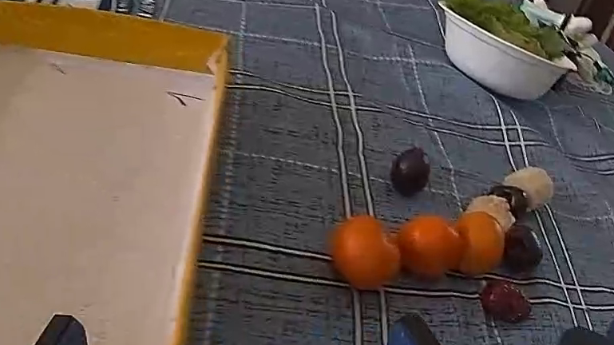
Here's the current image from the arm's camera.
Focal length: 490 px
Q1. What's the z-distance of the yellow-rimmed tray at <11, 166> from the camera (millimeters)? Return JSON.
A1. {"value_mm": 256}

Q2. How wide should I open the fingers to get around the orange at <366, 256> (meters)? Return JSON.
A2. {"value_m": 0.030}

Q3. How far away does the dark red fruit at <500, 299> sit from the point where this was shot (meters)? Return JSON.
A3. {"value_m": 0.236}

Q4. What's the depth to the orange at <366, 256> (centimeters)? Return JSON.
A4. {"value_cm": 22.6}

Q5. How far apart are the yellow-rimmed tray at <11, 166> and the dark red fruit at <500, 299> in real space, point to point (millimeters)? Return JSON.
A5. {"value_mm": 281}

